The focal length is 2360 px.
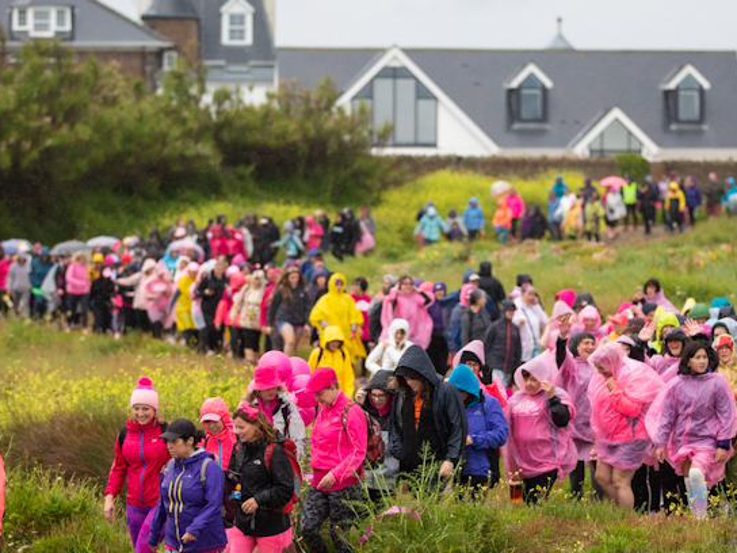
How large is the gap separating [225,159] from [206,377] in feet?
159

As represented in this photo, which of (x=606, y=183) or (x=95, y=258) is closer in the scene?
(x=95, y=258)

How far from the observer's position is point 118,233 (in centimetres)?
7064

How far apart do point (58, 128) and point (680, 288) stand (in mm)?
30425

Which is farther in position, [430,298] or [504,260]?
[504,260]

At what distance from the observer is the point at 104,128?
71.6 metres

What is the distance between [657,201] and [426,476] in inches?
1963

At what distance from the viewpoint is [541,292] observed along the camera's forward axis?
46.3 meters

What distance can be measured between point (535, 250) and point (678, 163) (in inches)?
802

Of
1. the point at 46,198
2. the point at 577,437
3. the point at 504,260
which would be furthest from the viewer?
the point at 46,198

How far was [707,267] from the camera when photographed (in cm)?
5018

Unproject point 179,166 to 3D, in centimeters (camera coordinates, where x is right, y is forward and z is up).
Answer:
(-598, 7492, 350)

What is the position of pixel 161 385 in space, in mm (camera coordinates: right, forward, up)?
(-2580, 29557, -1362)

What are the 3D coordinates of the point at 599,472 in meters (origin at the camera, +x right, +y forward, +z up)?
(2.11, 21.53, -1.79)

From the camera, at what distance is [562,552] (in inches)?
728

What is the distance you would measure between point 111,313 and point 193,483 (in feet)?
95.9

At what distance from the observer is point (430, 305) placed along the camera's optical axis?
1325 inches

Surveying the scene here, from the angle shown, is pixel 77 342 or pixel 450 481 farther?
pixel 77 342

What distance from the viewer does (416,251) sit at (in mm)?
63768

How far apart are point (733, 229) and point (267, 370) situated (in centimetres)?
4503

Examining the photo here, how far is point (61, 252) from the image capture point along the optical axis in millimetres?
52744

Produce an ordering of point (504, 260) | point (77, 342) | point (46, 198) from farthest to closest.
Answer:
point (46, 198) > point (504, 260) > point (77, 342)

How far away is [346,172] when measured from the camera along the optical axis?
7748 cm
